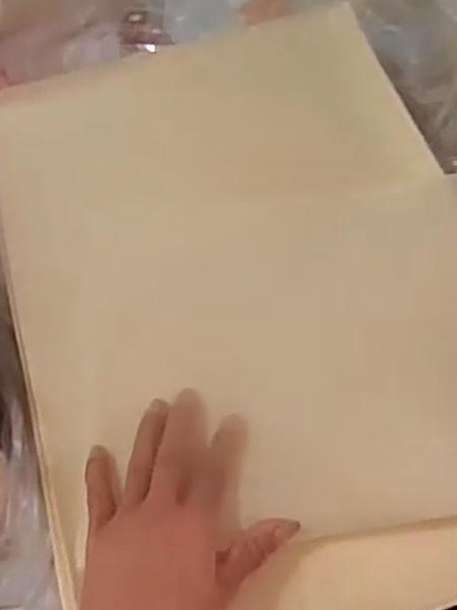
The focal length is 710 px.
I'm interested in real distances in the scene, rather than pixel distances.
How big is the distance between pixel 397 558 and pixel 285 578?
0.076 metres

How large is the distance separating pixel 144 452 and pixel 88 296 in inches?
5.14

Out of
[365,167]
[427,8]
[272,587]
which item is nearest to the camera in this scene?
[272,587]

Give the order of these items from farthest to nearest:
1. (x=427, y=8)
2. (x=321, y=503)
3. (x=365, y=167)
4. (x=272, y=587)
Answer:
(x=427, y=8)
(x=365, y=167)
(x=321, y=503)
(x=272, y=587)

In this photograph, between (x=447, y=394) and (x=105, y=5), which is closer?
(x=447, y=394)

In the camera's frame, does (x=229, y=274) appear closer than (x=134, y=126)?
Yes

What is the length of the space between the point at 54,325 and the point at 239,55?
27.9 cm

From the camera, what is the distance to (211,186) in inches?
22.21

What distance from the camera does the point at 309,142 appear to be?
1.861 feet

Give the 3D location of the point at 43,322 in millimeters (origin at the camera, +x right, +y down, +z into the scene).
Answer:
(-127, 11, 515)

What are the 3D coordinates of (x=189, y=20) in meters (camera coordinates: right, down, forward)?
(-0.037, -0.271, 0.672)

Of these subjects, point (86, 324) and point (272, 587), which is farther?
point (86, 324)

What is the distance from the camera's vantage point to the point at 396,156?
1.774 feet

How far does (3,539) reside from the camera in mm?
457

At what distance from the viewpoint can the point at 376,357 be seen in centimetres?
51.9

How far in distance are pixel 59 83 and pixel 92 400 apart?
0.279m

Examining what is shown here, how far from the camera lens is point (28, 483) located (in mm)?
464

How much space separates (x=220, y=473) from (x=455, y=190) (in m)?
0.266

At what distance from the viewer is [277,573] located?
1.447 ft

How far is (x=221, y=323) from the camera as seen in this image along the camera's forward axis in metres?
0.524

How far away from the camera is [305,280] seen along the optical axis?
0.535 m

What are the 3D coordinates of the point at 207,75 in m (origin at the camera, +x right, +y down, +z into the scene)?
(-0.017, -0.196, 0.602)

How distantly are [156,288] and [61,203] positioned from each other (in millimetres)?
102
